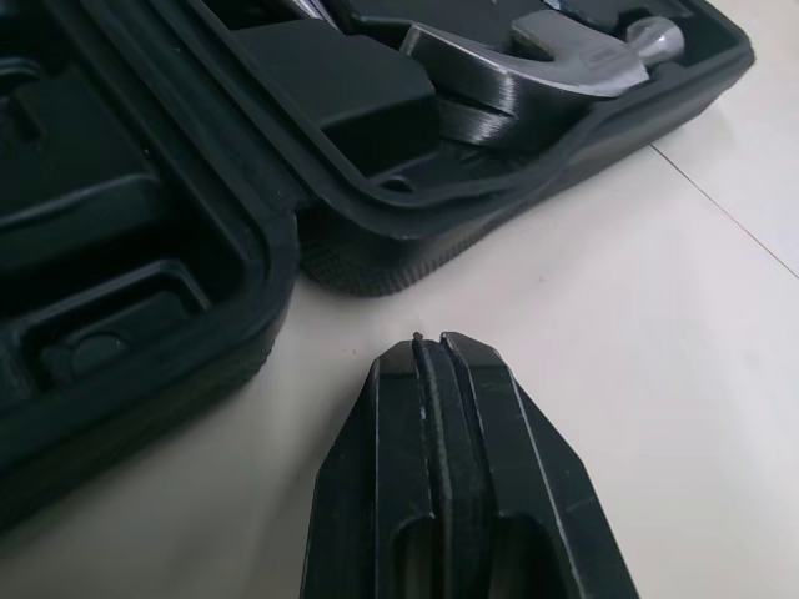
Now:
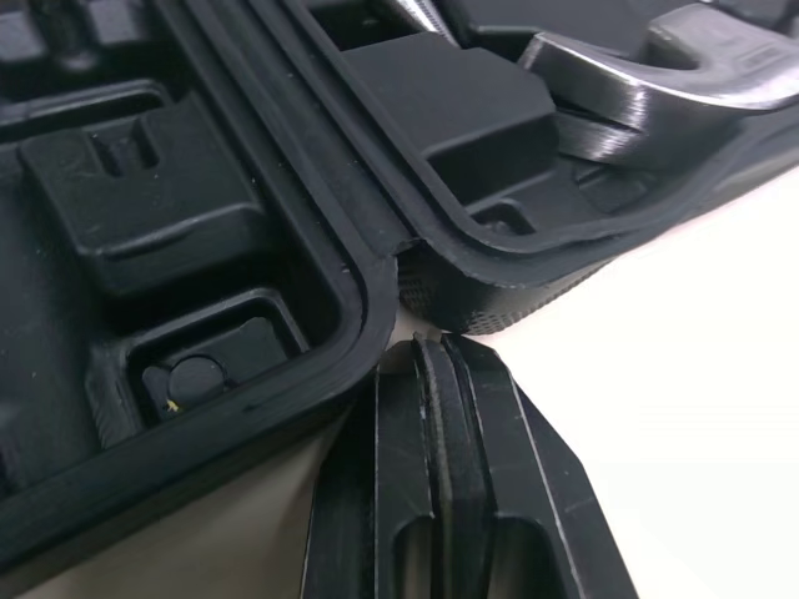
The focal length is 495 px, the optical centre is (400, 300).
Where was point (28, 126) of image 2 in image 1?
out of view
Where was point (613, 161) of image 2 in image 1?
[491, 144]
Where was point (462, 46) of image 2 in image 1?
[346, 34]
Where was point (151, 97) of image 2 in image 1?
[25, 76]
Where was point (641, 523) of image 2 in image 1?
hidden
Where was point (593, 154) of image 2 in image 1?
[473, 137]
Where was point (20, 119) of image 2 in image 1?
out of view
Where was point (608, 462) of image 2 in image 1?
hidden
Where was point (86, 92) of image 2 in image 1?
out of view
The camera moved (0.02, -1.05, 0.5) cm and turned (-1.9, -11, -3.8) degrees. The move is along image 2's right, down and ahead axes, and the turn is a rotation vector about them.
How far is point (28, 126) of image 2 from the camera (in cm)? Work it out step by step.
Match in image 1: out of view, so can't triangulate
Depth by eye ~ 9.8 cm
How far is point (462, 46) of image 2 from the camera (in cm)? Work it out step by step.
Match in image 1: (346, 34)
Lens distortion: small
Without the rotation = (346, 34) rotated by (1.9, 11, 3.8) degrees = (460, 12)
Disparity in y = 12 - 46 = -34 px
Pixels from centre = 12 - 300 = -288 px
Depth = (focal length * move down - pixels from centre * move ahead) / disparity = (495 * (-1.05) - (-288) * 0.5) / (-34) = (-519.75 - (-144)) / (-34) = -375.75 / (-34) = 11.1 cm
